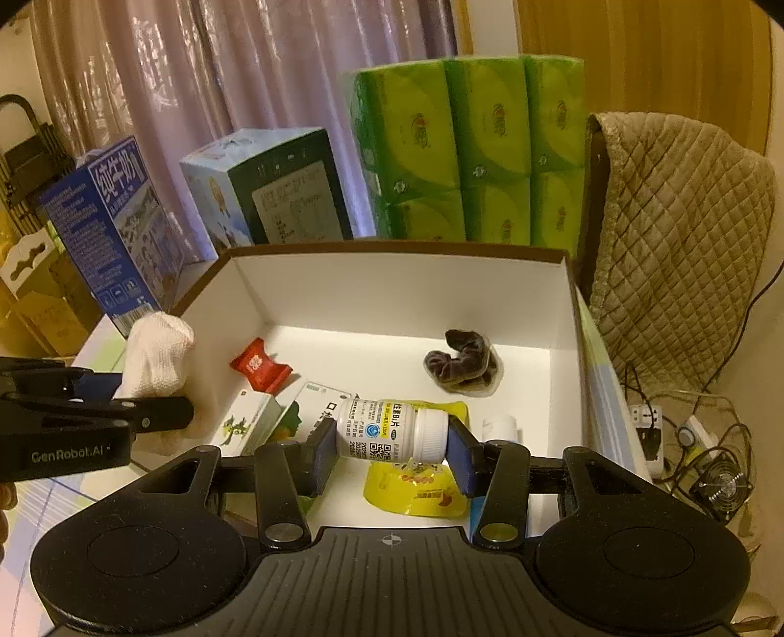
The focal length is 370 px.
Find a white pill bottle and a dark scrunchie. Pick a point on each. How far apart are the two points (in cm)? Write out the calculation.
White pill bottle: pixel (392, 430), depth ≈ 13.2 cm
Dark scrunchie: pixel (461, 363), depth ≈ 30.9 cm
Offset across the image ≈ 6.1 cm
Depth offset = 30.9 - 13.2 = 17.7 cm
Distance = √(offset across the image² + depth offset²) = √(6.1² + 17.7²) = 18.7 cm
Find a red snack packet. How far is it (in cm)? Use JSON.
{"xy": [260, 366], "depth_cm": 36.0}
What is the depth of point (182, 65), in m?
0.909
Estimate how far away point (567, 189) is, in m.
0.364
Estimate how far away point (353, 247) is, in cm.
32.1
